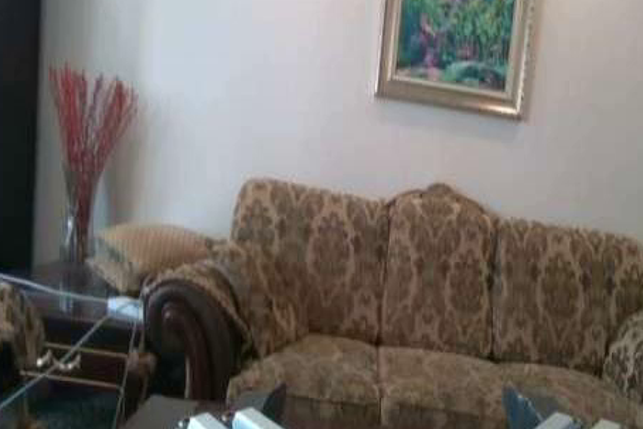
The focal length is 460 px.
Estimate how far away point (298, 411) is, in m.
1.525
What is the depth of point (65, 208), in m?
2.206
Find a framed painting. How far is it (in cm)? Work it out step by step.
Position in the image: (458, 23)
Edges: (384, 13), (533, 34)
Span in pixels = sqrt((533 - 384)^2 + (34 - 13)^2) = 150 px
Actual span: about 77.5 cm
Distance from the camera = focal length * actual span / span in pixels = 460 * 77.5 / 150 = 237.7 cm
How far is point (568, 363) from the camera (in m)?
2.086
